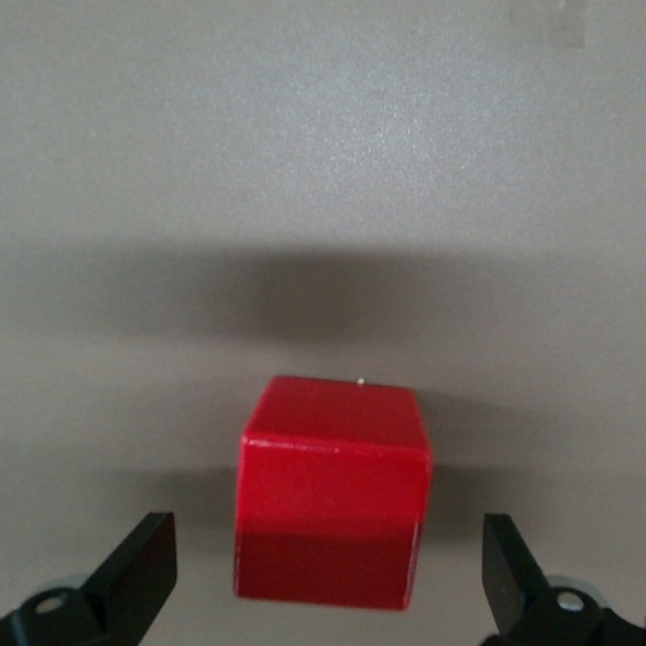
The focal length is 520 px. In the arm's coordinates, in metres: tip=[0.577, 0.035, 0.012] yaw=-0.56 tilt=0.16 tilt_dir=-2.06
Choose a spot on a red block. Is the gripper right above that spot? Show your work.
Red block: pixel (334, 490)
Where the gripper would land: (330, 526)
Offset right in the image ~ 0.002 m
Offset up in the image ~ 0.027 m
Image right, in the arm's axes = (cos(yaw), sin(yaw)) = (cos(-0.56), sin(-0.56)) = (0.847, -0.531)
Image up, in the arm's axes = (-sin(yaw), cos(yaw)) = (0.531, 0.847)
Move = offset right * image right + offset up * image up = 0.002 * (0.847, -0.531) + 0.027 * (0.531, 0.847) = (0.016, 0.022) m
Target = tip + move = (0.577, 0.035) + (0.016, 0.022) = (0.593, 0.057) m
Distance to move = sqrt(0.016**2 + 0.022**2) = 0.027 m
Lined up (within 0.02 m)? 0.027 >= 0.02, so no
